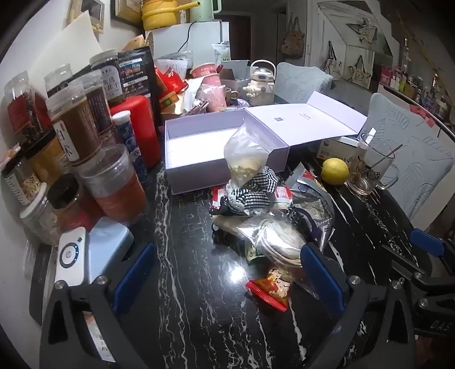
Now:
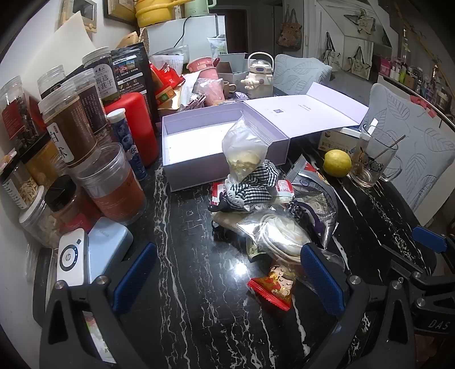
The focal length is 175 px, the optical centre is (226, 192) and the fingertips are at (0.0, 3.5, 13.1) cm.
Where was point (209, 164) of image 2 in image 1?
[210, 169]
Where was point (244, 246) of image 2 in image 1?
[243, 250]
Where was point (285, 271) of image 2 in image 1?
[282, 273]
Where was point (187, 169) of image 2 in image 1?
[188, 173]
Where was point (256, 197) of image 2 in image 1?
[256, 202]
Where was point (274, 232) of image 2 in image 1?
[273, 236]
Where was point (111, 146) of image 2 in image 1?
[115, 147]
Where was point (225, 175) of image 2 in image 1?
[226, 180]
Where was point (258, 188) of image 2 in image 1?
[258, 194]
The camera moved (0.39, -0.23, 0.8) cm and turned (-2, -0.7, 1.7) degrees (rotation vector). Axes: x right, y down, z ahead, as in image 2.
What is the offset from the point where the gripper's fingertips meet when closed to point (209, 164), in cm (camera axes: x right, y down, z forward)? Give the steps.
In image 1: (210, 169)
Lens distortion: small
Corrected for the turn = (210, 169) rotated by (2, 0.7, -1.7) degrees = (211, 163)
Disparity in x = 211 − 209 = 2 px, too small to triangulate
Depth ≈ 27.9 cm
Right of the camera = (x − centre x) × depth ÷ focal length = (209 − 226) × 27.9 ÷ 175 = -2.7 cm
Down from the camera = (y − centre y) × depth ÷ focal length = (164 − 192) × 27.9 ÷ 175 = -4.5 cm
From the fingertips = (right, down, depth) − fingertips = (-2.7, -4.5, 27.9) − (0.0, 3.5, 13.1) = (-2.7, -8.0, 14.8) cm
Between the fingers? no
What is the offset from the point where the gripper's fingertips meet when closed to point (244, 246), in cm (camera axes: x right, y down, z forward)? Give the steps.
In image 1: (243, 250)
Lens distortion: small
Corrected for the turn = (243, 250) rotated by (2, 0.7, -1.7) degrees = (247, 243)
Disparity in x = 247 − 244 = 3 px, too small to triangulate
Depth ≈ 22.3 cm
Right of the camera ≈ 2.4 cm
Down from the camera ≈ 7.3 cm
From the fingertips = (right, down, depth) − fingertips = (2.4, 7.3, 22.3) − (0.0, 3.5, 13.1) = (2.4, 3.8, 9.2) cm
Between the fingers? no
